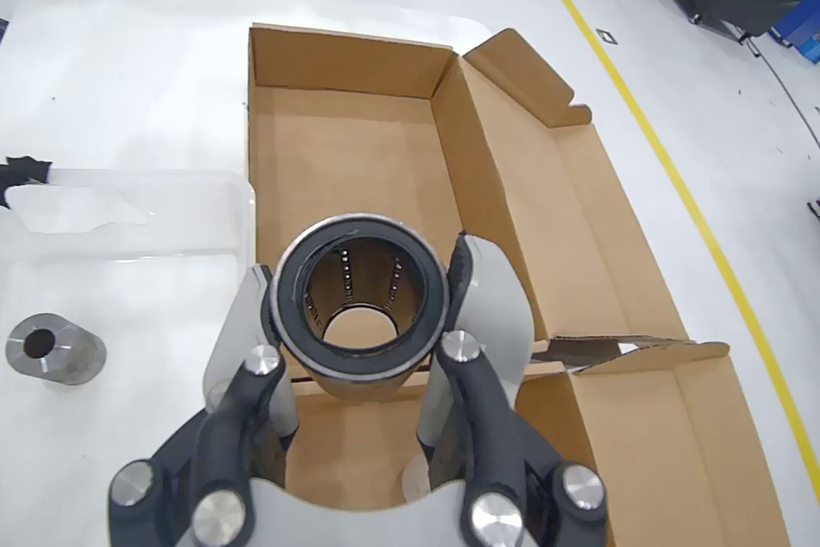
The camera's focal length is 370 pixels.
The small metal bushing @ (44, 347) width in centimetres? Round it. Digits only.
4

How far is the cardboard box @ (427, 136) from me, looking through this camera in centimetres? Round it. Digits only.
42

What depth would a depth sensor at the camera report for the small metal bushing @ (44, 347) in centimetres? Round it. Digits only.
22

